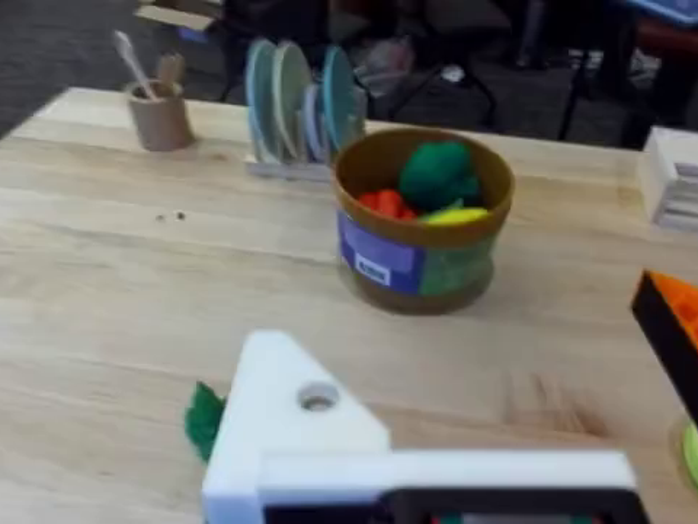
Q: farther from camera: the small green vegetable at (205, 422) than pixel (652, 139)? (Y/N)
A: N
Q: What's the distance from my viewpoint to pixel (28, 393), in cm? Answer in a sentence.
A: Its depth is about 37.9 centimeters.
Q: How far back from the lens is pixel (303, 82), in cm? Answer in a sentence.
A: That's 55.0 centimeters.
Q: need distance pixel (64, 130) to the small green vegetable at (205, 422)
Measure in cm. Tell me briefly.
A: Roughly 47.2 centimeters.
